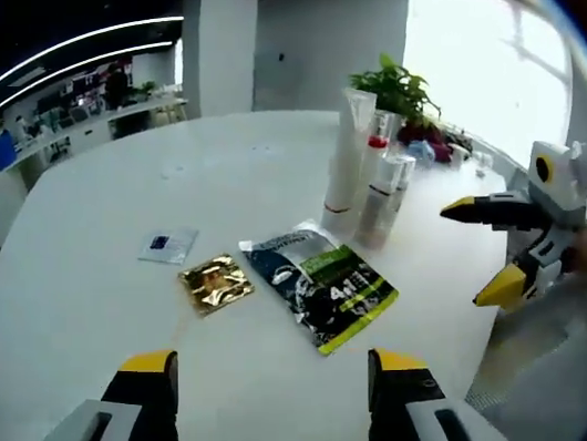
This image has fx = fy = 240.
If I put my fingers on the right side of the small white sachet seen at [167, 246], from the camera's view, are they between the small white sachet seen at [167, 246] and the dark green-and-black pouch?
yes

When the dark green-and-black pouch is pulled away from the small gold sachet seen at [214, 284], which side of the dark green-and-black pouch goes first, right or left?
right

Turn this picture through a full turn: is the small white sachet seen at [167, 246] then on the right or left of it?
left

